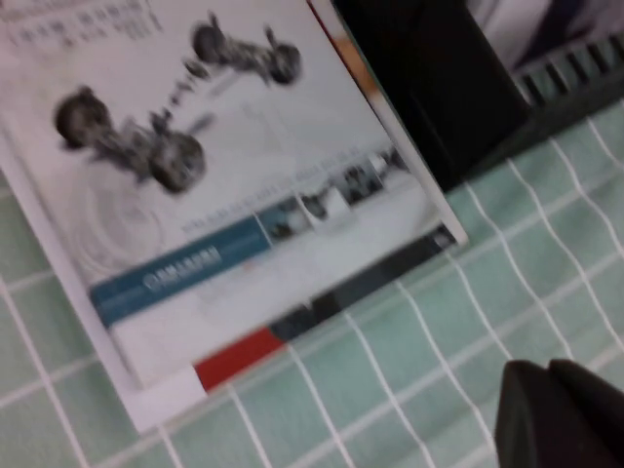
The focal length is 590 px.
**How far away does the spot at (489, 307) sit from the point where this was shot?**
Approx. 37.7 cm.

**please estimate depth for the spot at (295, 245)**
Approx. 32.5 cm.

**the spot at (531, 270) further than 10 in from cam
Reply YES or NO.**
YES.

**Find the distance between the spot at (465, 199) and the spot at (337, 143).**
Approx. 9.4 cm.

